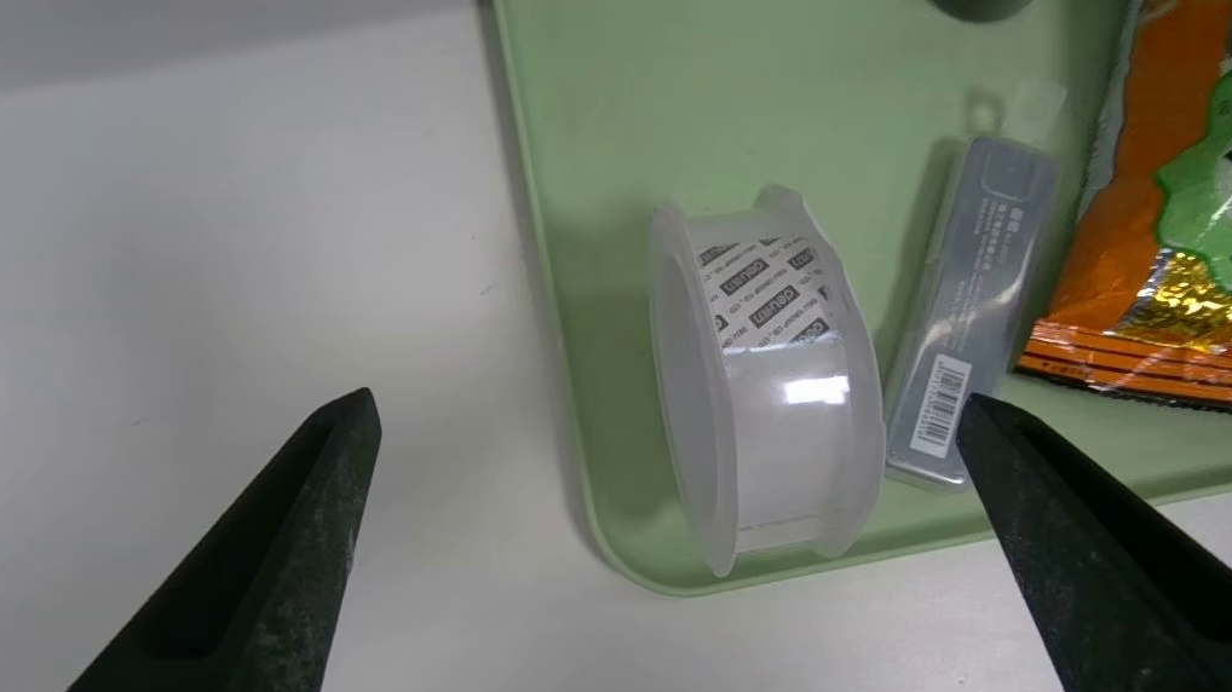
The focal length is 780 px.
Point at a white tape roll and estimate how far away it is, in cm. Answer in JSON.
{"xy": [763, 346], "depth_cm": 17.9}
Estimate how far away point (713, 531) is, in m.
0.207
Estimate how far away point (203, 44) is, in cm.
28.5
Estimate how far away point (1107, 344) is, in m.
0.261
